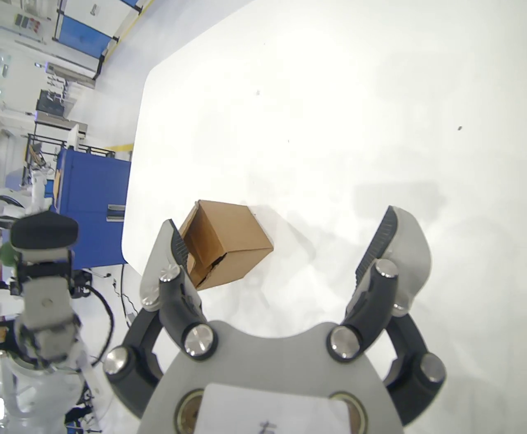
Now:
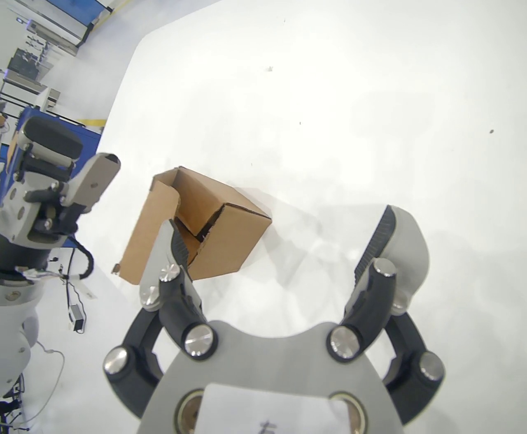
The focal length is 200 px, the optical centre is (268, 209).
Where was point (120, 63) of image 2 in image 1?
[135, 89]
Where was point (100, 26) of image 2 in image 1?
[110, 56]
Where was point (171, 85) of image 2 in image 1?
[181, 116]
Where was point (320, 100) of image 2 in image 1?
[308, 118]
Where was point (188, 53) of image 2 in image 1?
[190, 84]
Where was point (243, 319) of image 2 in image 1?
[267, 319]
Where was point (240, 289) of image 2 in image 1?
[261, 293]
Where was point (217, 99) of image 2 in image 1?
[220, 126]
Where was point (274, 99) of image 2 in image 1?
[269, 121]
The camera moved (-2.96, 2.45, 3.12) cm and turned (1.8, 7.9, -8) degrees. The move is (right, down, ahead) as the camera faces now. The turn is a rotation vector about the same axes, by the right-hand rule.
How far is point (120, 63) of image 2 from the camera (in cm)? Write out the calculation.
In image 1: (135, 89)
Lens distortion: too large to triangulate
Depth by eye ≈ 269.1 cm
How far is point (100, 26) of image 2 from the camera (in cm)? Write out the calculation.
In image 1: (110, 56)
Lens distortion: too large to triangulate
Depth by eye ≈ 378.5 cm
